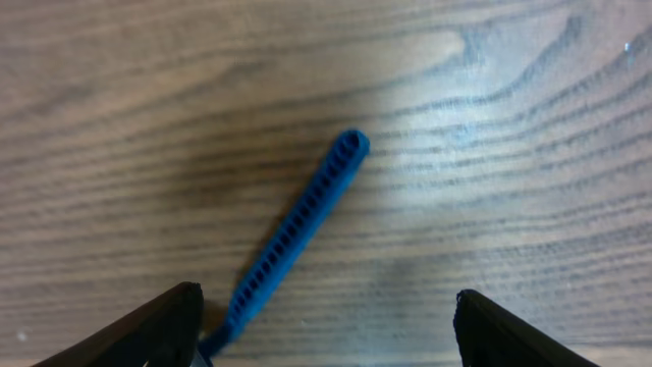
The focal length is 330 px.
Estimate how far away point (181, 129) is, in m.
0.136
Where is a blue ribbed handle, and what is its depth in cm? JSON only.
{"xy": [338, 168], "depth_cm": 12.1}
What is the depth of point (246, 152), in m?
0.134
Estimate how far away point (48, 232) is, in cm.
14.9
